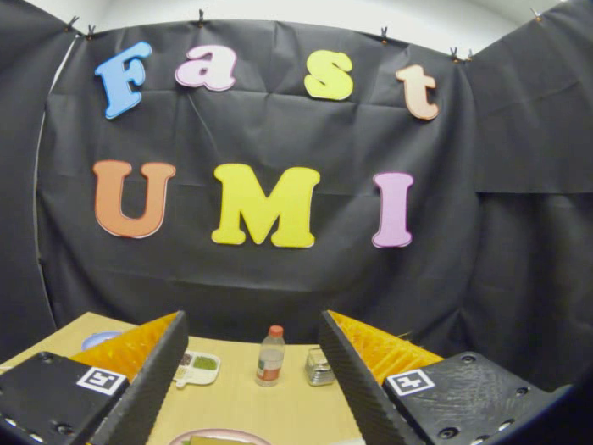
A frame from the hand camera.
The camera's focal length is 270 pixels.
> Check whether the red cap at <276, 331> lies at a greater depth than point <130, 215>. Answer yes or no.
No
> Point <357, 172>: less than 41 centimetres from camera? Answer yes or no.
No
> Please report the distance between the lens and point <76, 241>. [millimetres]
Estimated at 754 millimetres.
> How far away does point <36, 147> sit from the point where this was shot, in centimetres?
Maybe 61.9 centimetres.
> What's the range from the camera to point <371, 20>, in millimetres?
Roughly 843 millimetres.
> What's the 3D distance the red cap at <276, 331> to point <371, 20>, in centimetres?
Roughly 137.0 centimetres in a straight line.
